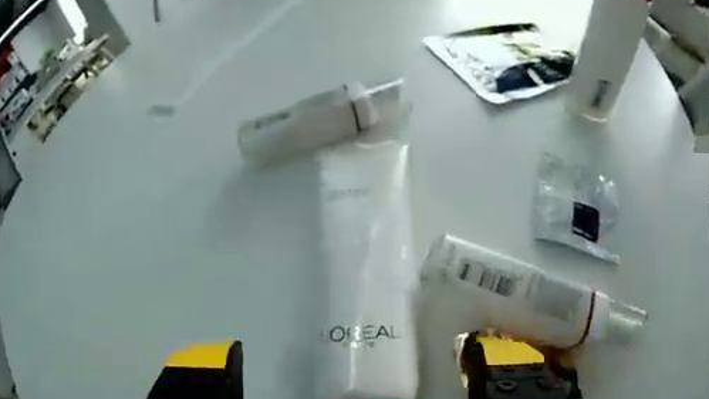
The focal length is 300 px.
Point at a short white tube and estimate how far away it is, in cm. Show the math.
Pixel: (317, 122)
Edge pixels: (314, 95), (331, 145)
Apparent span = √((331 - 314)² + (145 - 95)²) = 53 px
Actual span ≈ 3.6 cm
Distance = focal length · actual span / apparent span = 300 · 3.6 / 53 = 20.4 cm
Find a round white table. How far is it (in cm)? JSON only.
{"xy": [147, 234], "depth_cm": 20.1}
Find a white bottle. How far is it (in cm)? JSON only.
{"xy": [525, 286], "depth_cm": 10.8}
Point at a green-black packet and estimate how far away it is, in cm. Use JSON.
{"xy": [503, 60], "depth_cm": 22.1}
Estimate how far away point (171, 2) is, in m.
0.711
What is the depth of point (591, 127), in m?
0.174
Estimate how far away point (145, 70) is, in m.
0.403
